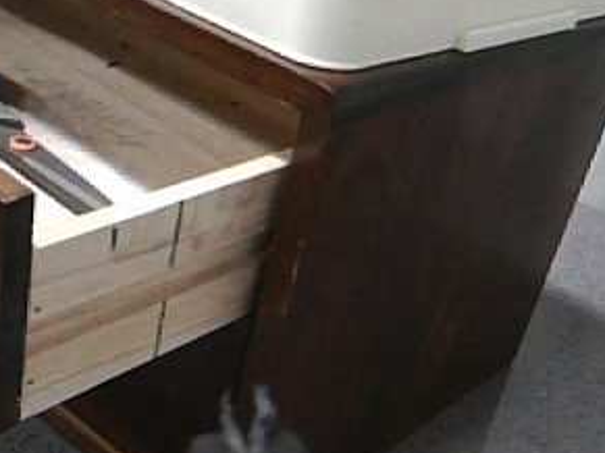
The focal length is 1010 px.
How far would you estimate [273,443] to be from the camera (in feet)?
0.357

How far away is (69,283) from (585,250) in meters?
0.542

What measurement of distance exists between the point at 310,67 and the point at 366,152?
37 mm

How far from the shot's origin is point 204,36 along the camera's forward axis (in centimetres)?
34.7

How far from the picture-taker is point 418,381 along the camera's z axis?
1.595 ft

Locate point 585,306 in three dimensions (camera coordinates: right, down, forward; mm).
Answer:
(185, 53, 679)

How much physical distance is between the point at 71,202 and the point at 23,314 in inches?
4.39

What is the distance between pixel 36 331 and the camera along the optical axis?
28.5 centimetres

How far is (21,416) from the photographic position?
29.6 centimetres

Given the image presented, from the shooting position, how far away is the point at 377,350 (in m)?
0.431

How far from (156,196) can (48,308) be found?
4.9 centimetres

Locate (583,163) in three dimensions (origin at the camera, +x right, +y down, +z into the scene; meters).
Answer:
(0.141, -0.032, 0.523)

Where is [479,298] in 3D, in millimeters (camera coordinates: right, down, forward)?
(85, 35, 496)

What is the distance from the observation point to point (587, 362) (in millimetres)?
619

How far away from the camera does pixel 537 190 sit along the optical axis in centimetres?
49.0

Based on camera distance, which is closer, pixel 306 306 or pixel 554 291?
pixel 306 306

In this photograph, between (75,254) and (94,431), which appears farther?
(94,431)

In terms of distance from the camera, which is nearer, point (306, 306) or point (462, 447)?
point (306, 306)

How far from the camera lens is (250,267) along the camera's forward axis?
0.356m

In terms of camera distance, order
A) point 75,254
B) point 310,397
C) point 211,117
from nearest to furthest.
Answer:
1. point 75,254
2. point 310,397
3. point 211,117

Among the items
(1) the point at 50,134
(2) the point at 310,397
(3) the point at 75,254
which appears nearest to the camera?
(3) the point at 75,254

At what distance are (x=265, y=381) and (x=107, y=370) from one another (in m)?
0.071
